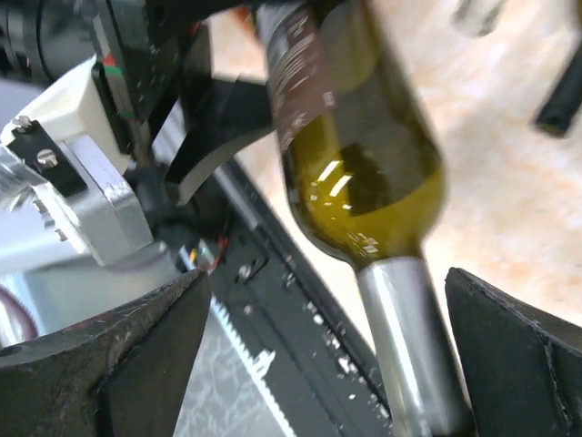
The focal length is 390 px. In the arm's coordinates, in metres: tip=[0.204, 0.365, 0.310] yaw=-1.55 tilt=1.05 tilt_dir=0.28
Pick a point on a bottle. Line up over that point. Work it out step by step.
Bottle: at (361, 155)
Where the gripper would land: (446, 273)
Offset right in the image ~ 0.014 m (measured in the arm's xy plane; from this camera angle, the point appears left of the landing spot)
Offset up in the image ~ 0.045 m
Image right, in the arm's axes = (cos(yaw), sin(yaw)) = (cos(-1.55), sin(-1.55)) = (0.021, -1.000)
Image up, in the arm's axes = (-sin(yaw), cos(yaw)) = (1.000, 0.021)
Move = offset right * image right + offset up * image up = 0.014 * (0.021, -1.000) + 0.045 * (1.000, 0.021) = (0.045, -0.013) m
Goal = tip + move = (0.204, 0.365) + (0.045, -0.013) = (0.249, 0.352) m
Length of the move = sqrt(0.045**2 + (-0.013)**2) = 0.047 m
Already lined up (within 0.02 m)? 0.047 >= 0.02, so no
